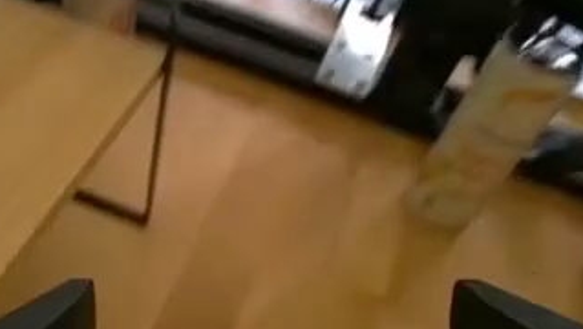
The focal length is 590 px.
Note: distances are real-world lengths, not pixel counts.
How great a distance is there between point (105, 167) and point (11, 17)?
0.517 feet

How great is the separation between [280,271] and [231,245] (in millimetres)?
39

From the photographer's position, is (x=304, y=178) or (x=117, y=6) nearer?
(x=117, y=6)

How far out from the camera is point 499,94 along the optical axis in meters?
0.41

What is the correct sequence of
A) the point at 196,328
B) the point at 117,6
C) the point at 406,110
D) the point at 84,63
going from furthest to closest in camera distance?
the point at 406,110
the point at 117,6
the point at 196,328
the point at 84,63

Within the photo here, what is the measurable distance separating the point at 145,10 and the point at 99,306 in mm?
331

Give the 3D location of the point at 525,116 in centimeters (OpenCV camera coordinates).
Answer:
(15.0, -3.1, 40.9)

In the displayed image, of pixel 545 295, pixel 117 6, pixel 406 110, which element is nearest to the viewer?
pixel 117 6

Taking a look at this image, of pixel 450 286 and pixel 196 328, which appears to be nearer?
pixel 196 328

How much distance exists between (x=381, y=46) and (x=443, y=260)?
0.24 metres

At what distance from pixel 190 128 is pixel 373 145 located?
16.4 cm

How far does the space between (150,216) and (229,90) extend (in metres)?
0.17

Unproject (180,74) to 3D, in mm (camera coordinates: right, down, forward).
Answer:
(-104, -83, 541)

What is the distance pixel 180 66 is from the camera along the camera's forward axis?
0.55 meters

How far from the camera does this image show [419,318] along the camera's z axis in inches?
16.58

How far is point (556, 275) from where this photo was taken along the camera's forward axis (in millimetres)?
489

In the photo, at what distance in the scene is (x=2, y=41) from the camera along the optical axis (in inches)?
11.33

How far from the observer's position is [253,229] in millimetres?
436

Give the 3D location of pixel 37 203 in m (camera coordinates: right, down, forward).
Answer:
(-0.102, 0.016, 0.226)

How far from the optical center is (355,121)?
557mm

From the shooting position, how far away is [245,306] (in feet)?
1.27

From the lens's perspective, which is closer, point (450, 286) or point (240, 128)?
point (450, 286)

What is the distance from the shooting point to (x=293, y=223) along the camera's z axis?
1.479ft
